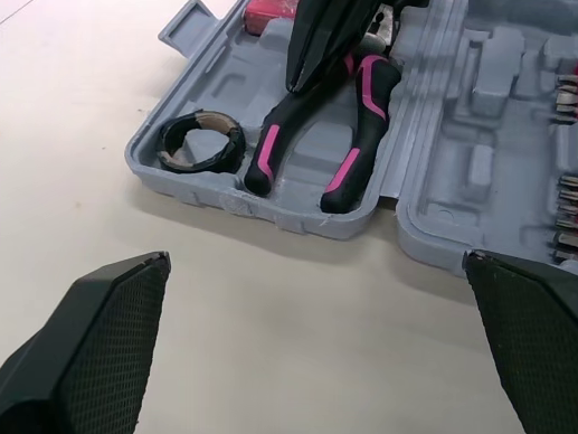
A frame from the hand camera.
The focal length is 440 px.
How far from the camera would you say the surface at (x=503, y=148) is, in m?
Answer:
Close to 0.20 metres.
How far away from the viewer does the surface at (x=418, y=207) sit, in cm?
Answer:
I'd say 18 centimetres.
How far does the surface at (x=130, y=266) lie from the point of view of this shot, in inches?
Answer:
Depth: 3 inches.
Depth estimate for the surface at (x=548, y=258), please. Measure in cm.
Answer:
Close to 17 centimetres.
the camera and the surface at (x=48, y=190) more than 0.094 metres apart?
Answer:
Yes.
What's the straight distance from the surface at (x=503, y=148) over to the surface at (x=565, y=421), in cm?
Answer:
Best guess: 16 centimetres.
